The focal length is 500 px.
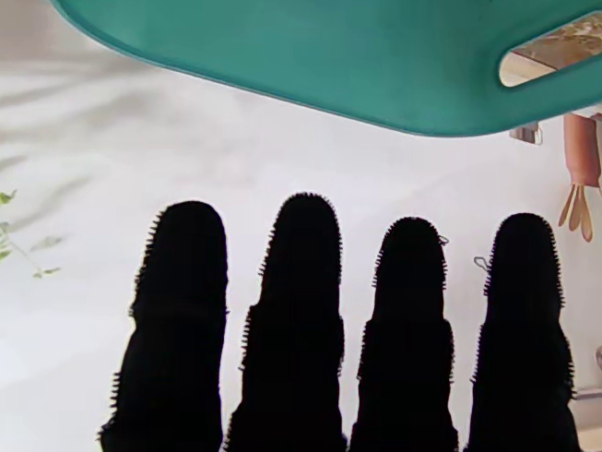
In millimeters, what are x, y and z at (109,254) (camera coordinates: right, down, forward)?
(-148, 23, 435)

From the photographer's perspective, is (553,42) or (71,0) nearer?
(71,0)

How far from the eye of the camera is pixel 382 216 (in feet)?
1.751

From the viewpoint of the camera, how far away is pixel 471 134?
1.084 feet

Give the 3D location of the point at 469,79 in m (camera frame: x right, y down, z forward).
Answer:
(0.112, -0.098, 0.324)

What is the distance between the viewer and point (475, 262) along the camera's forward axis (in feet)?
1.865

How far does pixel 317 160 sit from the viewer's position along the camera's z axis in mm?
516

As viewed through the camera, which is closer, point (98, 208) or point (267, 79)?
point (267, 79)

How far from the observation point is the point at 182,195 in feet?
1.516

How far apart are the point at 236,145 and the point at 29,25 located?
6.85 inches

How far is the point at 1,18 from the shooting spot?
42.2 centimetres

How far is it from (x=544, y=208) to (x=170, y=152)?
0.458 m

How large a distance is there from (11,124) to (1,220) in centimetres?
7.2

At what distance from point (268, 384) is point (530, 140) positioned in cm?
63.5

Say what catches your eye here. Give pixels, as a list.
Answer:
- container [301, 29]

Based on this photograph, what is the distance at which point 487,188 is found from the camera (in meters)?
0.593

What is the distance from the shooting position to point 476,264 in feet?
1.869

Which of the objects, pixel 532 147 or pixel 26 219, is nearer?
pixel 26 219
